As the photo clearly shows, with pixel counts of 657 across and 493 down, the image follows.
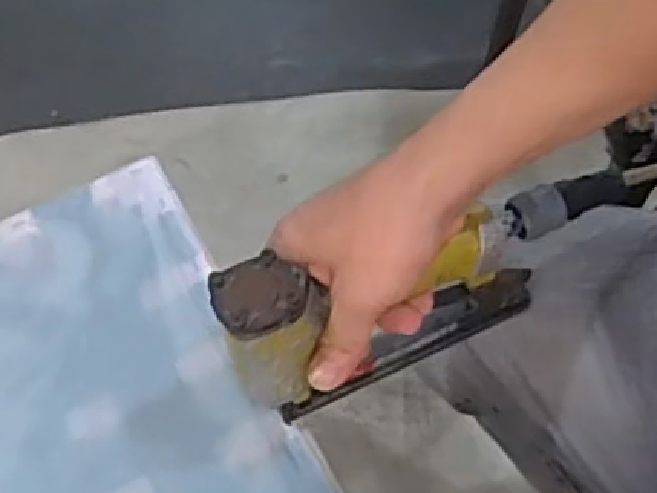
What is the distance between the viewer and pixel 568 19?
1.454 feet

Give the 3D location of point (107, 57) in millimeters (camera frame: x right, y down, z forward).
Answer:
(-334, -286, 1405)

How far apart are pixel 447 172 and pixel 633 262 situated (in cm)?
17.0

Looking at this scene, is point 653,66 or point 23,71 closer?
point 653,66

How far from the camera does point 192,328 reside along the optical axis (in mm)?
650

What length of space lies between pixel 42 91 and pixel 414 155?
1.032m

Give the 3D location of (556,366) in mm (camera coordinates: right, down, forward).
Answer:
(144, 76, 596)

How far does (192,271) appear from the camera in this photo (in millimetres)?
669

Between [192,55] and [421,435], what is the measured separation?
2.301ft

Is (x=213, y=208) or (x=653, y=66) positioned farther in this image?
(x=213, y=208)

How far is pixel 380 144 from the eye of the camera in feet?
4.397

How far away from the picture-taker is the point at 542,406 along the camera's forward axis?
0.611m

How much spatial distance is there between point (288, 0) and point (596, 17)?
114.3 centimetres

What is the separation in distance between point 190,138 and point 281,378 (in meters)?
0.844

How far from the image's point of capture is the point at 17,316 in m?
0.654

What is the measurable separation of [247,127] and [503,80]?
35.79 inches

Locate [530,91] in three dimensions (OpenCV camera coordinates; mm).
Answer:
(98, -75, 455)

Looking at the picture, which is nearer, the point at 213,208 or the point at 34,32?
the point at 213,208

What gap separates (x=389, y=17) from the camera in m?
1.539

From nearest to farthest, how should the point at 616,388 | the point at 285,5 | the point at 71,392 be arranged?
1. the point at 616,388
2. the point at 71,392
3. the point at 285,5

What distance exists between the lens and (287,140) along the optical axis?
1341 mm

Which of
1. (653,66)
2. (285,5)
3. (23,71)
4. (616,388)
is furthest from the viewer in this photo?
(285,5)

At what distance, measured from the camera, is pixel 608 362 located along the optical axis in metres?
0.561
